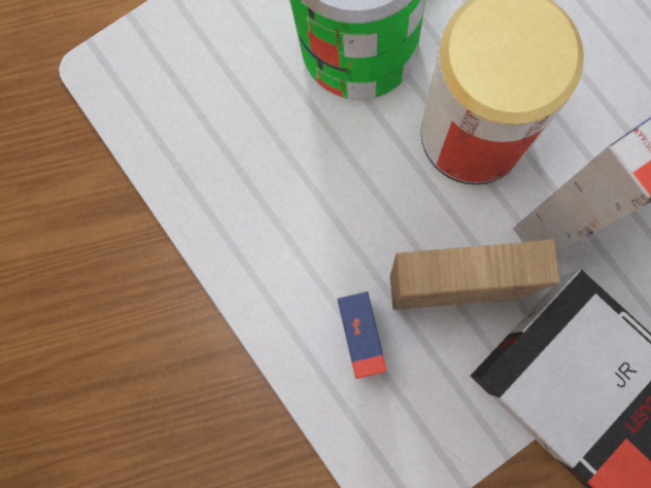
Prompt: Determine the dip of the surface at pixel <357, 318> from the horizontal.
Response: approx. 0°

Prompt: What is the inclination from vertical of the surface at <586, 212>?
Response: approx. 0°

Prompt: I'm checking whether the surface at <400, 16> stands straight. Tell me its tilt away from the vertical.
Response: approx. 0°

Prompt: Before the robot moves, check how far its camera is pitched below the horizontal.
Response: approx. 80°

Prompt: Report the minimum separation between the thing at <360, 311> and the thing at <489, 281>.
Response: approx. 0.013 m

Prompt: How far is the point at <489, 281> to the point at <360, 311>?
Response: approx. 0.072 m

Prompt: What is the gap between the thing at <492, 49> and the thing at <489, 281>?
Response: approx. 0.051 m

